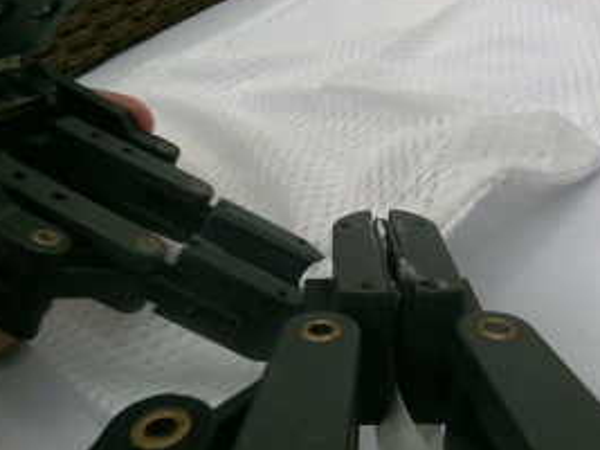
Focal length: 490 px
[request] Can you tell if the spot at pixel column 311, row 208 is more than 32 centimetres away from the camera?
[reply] no
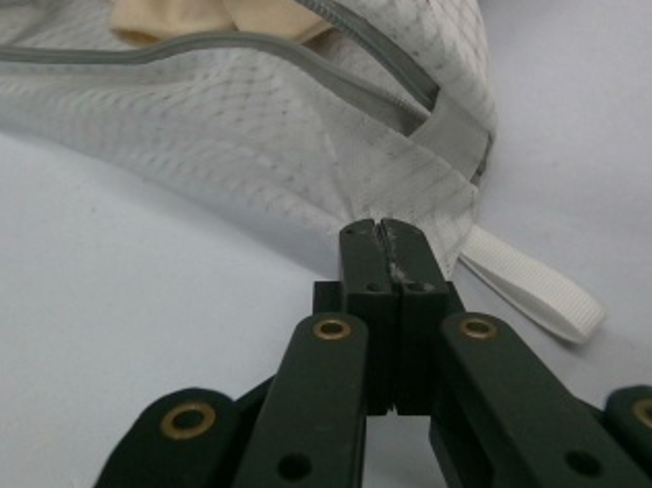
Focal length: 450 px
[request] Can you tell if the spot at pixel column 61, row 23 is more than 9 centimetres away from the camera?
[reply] yes
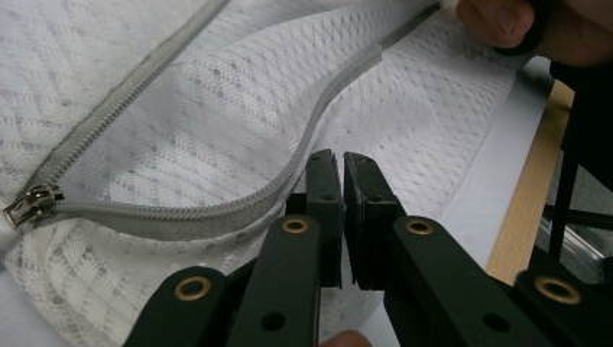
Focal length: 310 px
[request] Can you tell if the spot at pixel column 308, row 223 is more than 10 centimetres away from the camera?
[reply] no
